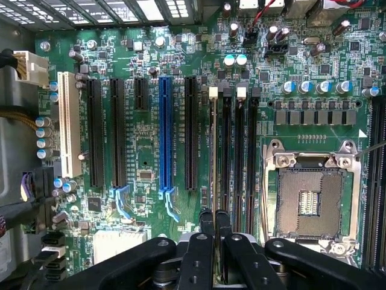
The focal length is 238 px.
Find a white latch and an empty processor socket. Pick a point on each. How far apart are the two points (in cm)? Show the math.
White latch: at (212, 93), depth ≈ 17.4 cm
Empty processor socket: at (310, 196), depth ≈ 19.0 cm
Difference across the image ≈ 11.3 cm
Depth difference = 19.0 − 17.4 = 1.6 cm
Total distance = √(difference across the image² + depth difference²) = √(11.3² + 1.6²) = 11.4 cm
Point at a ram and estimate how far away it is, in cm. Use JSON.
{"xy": [214, 151], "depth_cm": 19.2}
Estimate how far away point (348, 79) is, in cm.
18.1
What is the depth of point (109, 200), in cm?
21.0
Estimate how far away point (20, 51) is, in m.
0.180
